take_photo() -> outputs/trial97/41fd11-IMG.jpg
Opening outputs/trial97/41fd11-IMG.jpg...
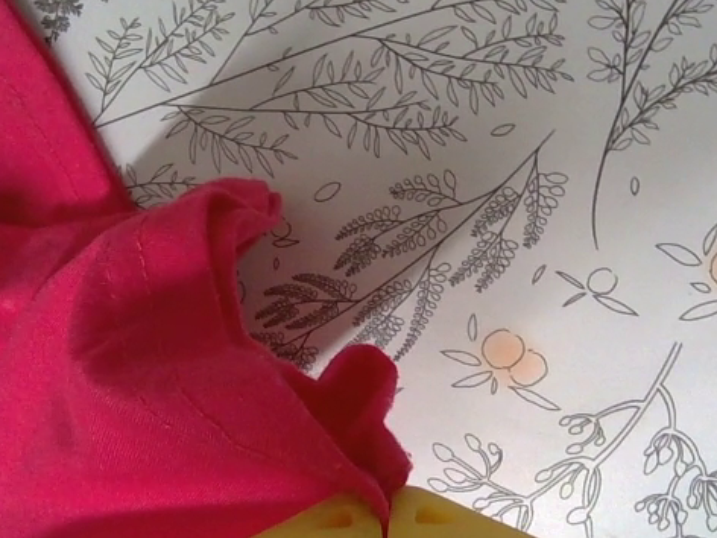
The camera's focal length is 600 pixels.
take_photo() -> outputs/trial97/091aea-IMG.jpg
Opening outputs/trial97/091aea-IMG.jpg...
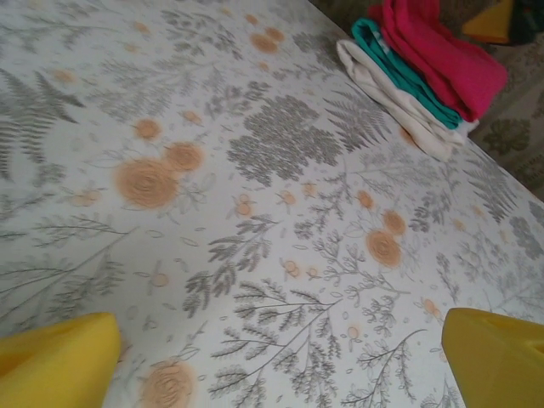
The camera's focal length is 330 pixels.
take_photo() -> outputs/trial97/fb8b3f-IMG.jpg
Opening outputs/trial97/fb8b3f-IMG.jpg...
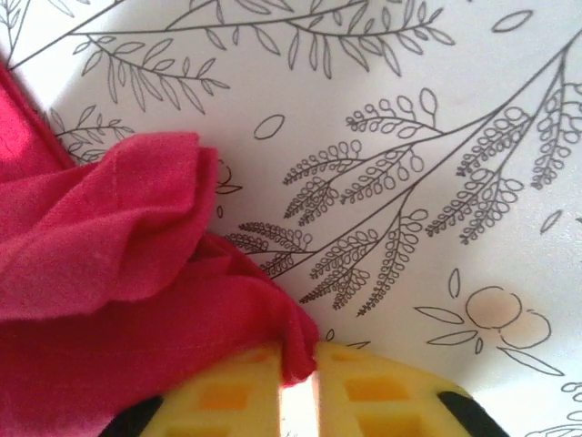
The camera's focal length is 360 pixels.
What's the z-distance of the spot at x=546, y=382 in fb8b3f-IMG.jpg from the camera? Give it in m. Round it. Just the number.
0.08
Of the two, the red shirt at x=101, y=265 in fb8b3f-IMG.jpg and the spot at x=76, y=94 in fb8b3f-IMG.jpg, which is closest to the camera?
red shirt at x=101, y=265 in fb8b3f-IMG.jpg
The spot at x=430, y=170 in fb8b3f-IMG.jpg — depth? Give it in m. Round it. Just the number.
0.07
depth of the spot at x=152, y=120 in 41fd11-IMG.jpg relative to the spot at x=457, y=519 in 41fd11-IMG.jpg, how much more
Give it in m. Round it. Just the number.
0.09
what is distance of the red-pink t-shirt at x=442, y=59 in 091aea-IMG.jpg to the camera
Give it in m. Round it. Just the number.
0.40
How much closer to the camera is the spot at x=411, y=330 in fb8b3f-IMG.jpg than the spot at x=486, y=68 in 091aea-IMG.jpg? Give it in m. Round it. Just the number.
0.34
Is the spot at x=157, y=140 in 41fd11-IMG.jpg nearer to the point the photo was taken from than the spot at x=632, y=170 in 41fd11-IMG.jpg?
No
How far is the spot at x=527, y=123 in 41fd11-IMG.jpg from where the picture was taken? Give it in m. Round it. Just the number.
0.14
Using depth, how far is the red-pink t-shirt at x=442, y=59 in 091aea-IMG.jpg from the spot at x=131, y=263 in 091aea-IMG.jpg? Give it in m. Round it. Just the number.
0.42
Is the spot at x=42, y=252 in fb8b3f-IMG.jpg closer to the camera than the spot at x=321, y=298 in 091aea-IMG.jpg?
Yes
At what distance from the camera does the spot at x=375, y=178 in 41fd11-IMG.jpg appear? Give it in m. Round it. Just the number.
0.15
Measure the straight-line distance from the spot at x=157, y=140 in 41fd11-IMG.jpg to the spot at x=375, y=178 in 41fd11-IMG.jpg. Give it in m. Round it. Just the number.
0.06
